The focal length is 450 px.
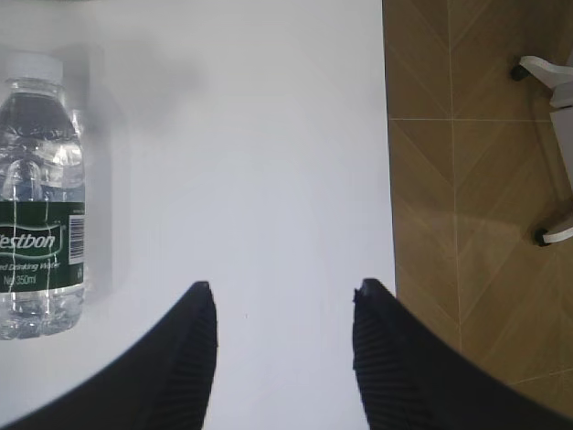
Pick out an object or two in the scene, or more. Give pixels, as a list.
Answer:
- toppled water bottle (35, 188)

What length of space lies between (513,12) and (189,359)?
5.209 ft

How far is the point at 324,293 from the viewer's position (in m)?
0.40

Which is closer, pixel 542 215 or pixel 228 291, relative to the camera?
pixel 228 291

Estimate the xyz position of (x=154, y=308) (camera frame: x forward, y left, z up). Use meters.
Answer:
(0.353, 0.102, -0.073)

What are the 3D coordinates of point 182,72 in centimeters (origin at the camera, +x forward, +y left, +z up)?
(35.5, 8.3, 11.3)

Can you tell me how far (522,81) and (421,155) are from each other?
43.0cm

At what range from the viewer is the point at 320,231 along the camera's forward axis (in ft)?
1.30

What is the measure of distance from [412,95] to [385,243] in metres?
0.95

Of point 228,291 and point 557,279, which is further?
point 557,279

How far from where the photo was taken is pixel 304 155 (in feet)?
1.28

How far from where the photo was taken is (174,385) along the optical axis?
7.8cm

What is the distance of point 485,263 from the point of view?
1361 mm

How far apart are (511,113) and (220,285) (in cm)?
129.4

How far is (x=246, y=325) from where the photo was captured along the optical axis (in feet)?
1.24

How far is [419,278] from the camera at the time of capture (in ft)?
4.19

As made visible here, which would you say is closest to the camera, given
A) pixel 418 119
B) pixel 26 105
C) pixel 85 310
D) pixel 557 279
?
pixel 26 105

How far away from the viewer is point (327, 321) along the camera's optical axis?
1.312ft
